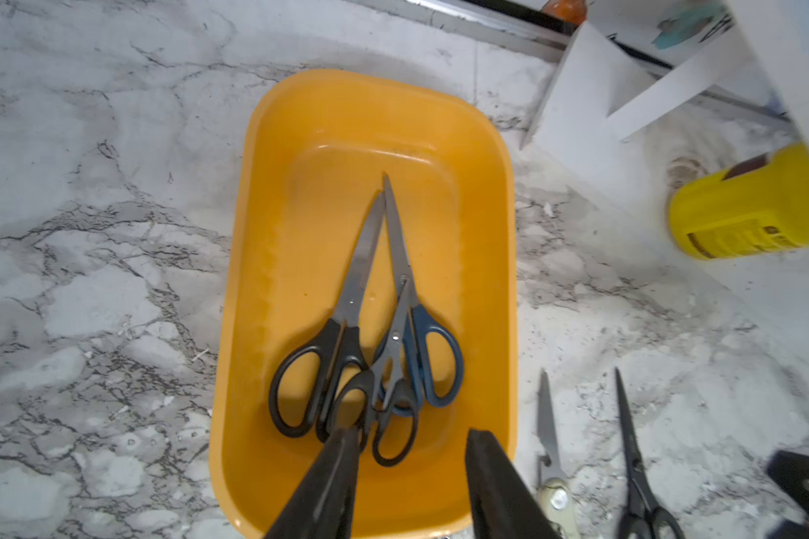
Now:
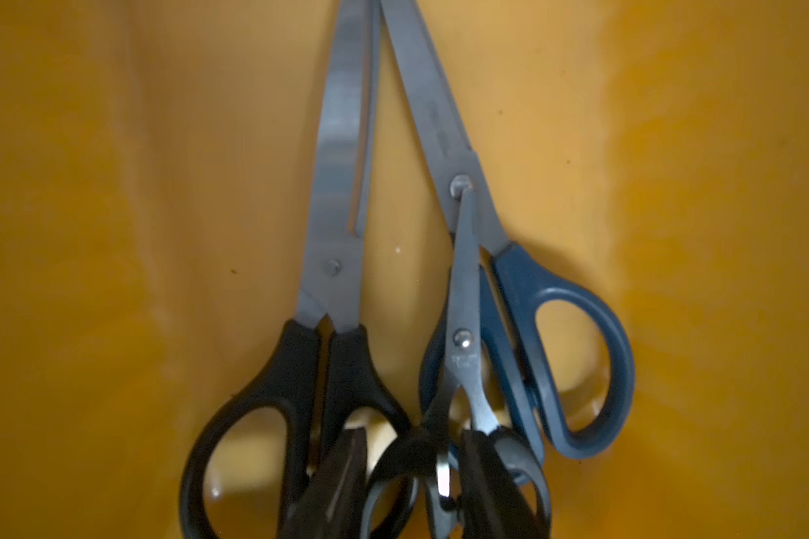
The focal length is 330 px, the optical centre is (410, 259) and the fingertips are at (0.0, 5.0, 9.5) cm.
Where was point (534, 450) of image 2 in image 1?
[418, 399]
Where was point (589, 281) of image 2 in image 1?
[449, 327]
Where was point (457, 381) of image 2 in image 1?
[389, 352]
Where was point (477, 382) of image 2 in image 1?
[398, 355]
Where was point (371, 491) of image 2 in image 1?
[346, 392]
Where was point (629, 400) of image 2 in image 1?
[461, 382]
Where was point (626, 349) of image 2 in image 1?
[461, 359]
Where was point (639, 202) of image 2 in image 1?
[467, 296]
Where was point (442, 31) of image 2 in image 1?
[405, 224]
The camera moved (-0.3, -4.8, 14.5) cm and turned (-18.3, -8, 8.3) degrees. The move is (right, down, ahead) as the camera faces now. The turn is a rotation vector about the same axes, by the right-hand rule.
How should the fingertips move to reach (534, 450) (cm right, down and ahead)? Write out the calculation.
Match in image 1: (418, 399)
Lens distortion: small
Corrected for the turn = (418, 399) rotated by (18.3, 8, -8.3) degrees = (474, 282)
Disparity in y = 282 - 450 = -168 px
Pixels from centre = 282 - 259 = 23 px
Depth = (focal length · move down - pixels from centre · move ahead) / disparity = (330 · (-4.8) - 23 · 14.5) / (-168) = (-1584 - 333.5) / (-168) = -1917.5 / (-168) = 11.4 cm
Right of the camera ≈ 4.3 cm
Down from the camera ≈ 6.2 cm
Offset = (right, down, depth) - fingertips = (4.3, 6.2, 11.4) - (0.0, 5.0, 9.5) = (4.3, 1.2, 1.9) cm
Between the fingers? no
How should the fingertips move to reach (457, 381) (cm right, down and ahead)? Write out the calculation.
Match in image 1: (389, 352)
Lens distortion: small
Corrected for the turn = (389, 352) rotated by (18.3, 8, -8.3) degrees = (441, 243)
Disparity in y = 243 - 381 = -138 px
Pixels from centre = 243 - 259 = -16 px
Depth = (focal length · move down - pixels from centre · move ahead) / disparity = (330 · (-4.8) - (-16) · 14.5) / (-138) = (-1584 - (-232)) / (-138) = -1352 / (-138) = 9.8 cm
Right of the camera ≈ 1.4 cm
Down from the camera ≈ 3.4 cm
Offset = (right, down, depth) - fingertips = (1.4, 3.4, 9.8) - (0.0, 5.0, 9.5) = (1.4, -1.6, 0.3) cm
Between the fingers? maybe
